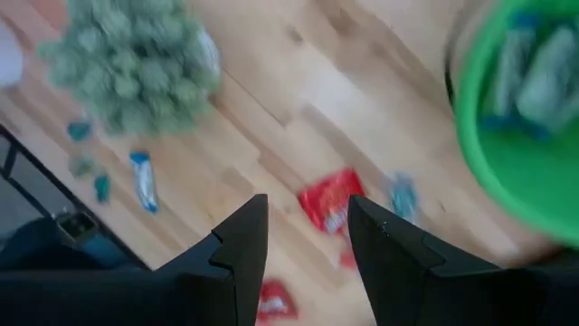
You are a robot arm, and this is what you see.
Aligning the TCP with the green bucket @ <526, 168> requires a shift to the right.
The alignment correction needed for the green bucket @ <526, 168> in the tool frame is 0.157 m right and 0.022 m down.
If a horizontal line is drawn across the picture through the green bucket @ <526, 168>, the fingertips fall below it.
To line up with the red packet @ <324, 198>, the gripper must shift right.
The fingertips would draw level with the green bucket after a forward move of 0.095 m.
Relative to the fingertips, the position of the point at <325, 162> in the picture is higher.
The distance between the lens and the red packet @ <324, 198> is 0.345 m.
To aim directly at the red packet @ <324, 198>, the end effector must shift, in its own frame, down.
